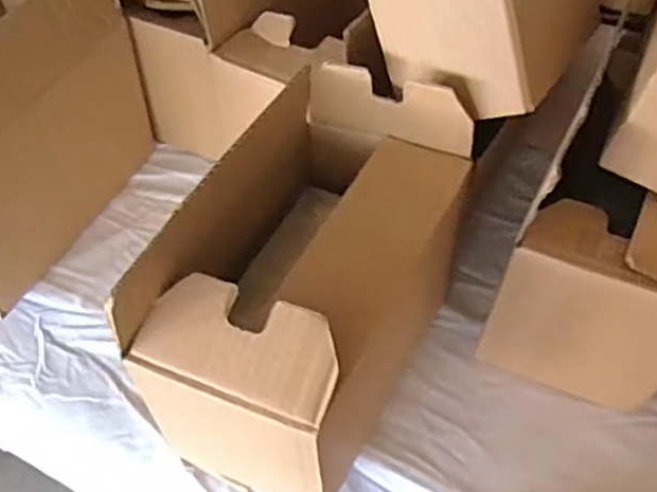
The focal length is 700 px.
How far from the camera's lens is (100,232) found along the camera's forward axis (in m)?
0.662

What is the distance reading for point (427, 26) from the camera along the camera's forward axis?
1.513 ft

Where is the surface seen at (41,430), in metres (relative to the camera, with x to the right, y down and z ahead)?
(-0.239, 0.153, 0.570)

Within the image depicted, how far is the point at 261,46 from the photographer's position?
1.911 ft

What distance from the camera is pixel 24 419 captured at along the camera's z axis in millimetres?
573

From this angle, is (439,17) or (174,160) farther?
(174,160)

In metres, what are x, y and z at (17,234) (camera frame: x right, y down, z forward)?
(-0.263, -0.010, 0.577)

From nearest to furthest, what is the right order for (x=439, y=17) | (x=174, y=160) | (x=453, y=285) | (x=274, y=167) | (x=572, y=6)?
(x=439, y=17), (x=274, y=167), (x=572, y=6), (x=453, y=285), (x=174, y=160)

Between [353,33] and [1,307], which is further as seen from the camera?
[1,307]

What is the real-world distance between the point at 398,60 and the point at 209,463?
334 mm

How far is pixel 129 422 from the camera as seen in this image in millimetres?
558

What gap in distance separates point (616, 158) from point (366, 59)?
0.183 meters

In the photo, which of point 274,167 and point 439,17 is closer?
point 439,17

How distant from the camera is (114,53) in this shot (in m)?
0.599

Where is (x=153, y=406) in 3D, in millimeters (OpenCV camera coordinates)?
(-140, 128, 548)

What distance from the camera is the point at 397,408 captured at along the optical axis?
557 millimetres

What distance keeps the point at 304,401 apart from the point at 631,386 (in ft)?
0.909

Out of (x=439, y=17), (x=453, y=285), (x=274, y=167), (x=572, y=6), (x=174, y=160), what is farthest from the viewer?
(x=174, y=160)

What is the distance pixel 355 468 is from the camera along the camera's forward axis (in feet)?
1.763

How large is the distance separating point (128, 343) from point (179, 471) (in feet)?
0.586

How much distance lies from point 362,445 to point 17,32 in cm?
40.8

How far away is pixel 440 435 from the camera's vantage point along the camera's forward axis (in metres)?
0.551

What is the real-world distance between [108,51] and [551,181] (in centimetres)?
38.5
